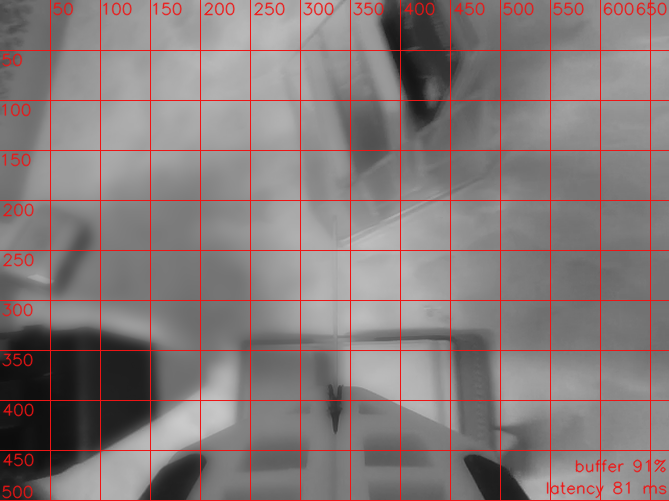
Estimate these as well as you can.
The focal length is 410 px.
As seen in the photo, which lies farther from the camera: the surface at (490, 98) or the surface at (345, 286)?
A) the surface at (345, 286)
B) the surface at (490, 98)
A
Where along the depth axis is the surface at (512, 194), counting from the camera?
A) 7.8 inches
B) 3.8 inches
A
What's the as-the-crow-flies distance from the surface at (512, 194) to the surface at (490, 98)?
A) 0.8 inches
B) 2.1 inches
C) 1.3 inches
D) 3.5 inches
B
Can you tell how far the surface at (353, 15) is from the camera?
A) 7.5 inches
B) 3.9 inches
A
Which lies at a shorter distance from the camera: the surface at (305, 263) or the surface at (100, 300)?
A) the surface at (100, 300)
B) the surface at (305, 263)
B
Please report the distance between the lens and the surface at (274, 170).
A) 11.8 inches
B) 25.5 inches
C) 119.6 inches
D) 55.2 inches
A
